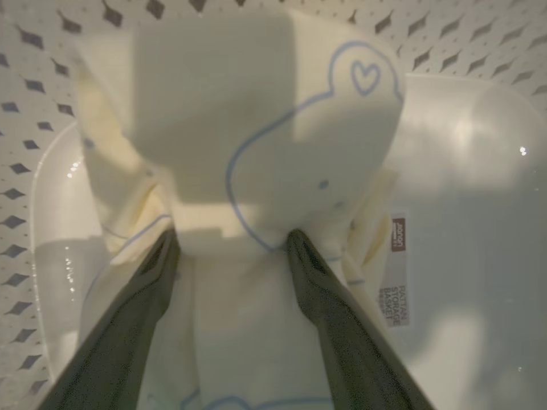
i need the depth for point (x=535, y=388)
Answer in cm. about 19.9 centimetres
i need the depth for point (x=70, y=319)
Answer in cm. about 13.0 centimetres
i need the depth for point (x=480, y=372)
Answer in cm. about 18.6 centimetres
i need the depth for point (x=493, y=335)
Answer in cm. about 18.5 centimetres
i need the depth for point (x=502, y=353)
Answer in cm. about 18.8 centimetres
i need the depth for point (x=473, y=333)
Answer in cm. about 18.1 centimetres
